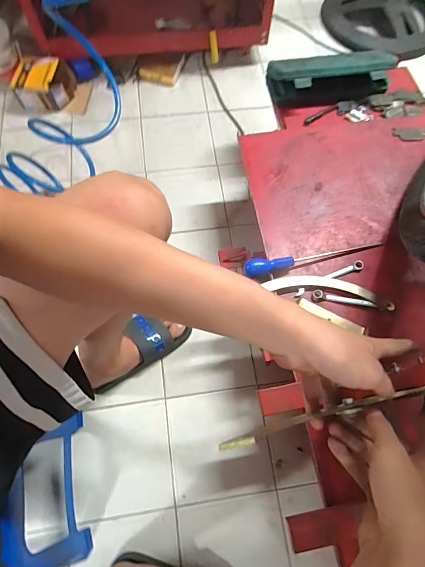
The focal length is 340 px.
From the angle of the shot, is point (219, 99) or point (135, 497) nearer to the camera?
point (135, 497)

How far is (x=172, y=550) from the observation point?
634 millimetres

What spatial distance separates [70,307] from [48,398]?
144 mm

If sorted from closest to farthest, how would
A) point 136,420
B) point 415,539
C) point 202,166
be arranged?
point 415,539 → point 136,420 → point 202,166

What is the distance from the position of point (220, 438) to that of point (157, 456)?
13.3 cm

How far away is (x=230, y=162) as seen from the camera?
3.128ft

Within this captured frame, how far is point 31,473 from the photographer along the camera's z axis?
0.68 meters

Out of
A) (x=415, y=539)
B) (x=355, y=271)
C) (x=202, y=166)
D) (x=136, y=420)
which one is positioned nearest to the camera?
(x=415, y=539)

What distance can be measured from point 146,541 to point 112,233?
0.64m

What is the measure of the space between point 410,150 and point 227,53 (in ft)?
2.14

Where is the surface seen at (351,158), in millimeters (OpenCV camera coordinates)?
(297, -266, 731)

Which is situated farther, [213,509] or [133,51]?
[133,51]

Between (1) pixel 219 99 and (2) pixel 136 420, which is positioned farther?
(1) pixel 219 99

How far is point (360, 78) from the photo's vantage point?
750 millimetres

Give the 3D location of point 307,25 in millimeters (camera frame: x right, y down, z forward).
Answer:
(305, -829, 1106)

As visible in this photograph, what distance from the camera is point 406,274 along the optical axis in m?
0.65

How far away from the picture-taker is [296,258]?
658 millimetres

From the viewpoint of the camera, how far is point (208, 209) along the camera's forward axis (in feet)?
2.97

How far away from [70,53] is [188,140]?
39.7cm

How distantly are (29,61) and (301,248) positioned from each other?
36.46 inches

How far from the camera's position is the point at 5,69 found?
968mm

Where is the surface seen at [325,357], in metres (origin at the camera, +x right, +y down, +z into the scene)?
(0.089, 0.058, 0.273)

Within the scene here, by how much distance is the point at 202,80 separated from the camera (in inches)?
40.69
